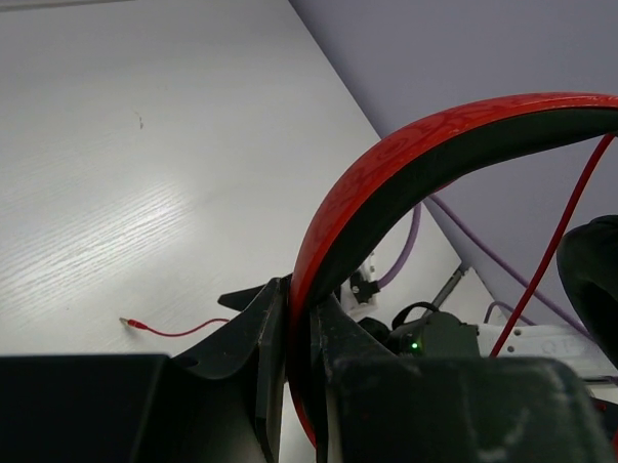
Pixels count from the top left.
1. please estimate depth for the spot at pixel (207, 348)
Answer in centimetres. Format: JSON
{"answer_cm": 8.1}
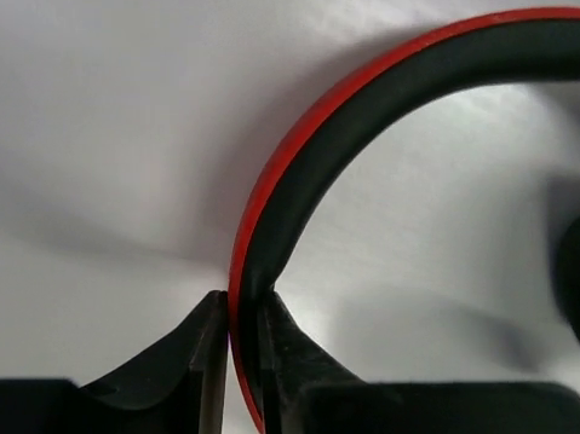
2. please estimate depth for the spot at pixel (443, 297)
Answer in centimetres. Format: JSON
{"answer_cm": 18.7}
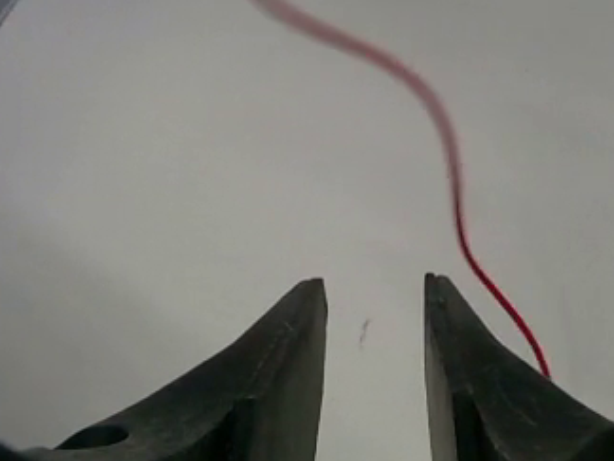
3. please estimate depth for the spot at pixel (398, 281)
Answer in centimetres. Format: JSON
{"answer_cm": 35.5}
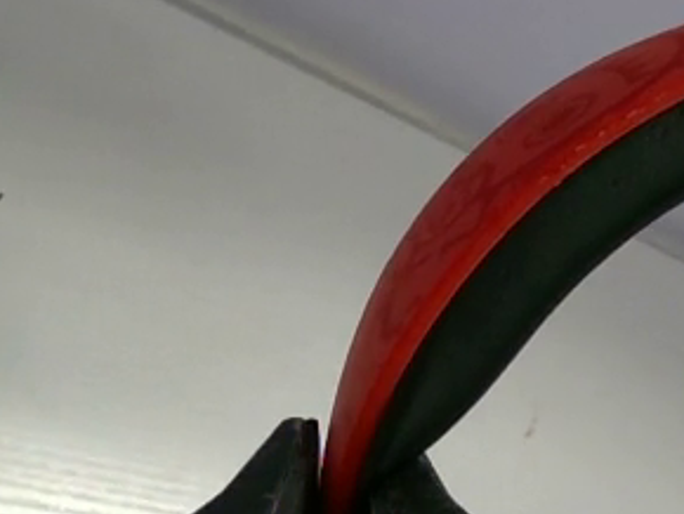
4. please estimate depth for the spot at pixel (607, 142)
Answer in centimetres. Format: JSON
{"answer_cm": 10.3}
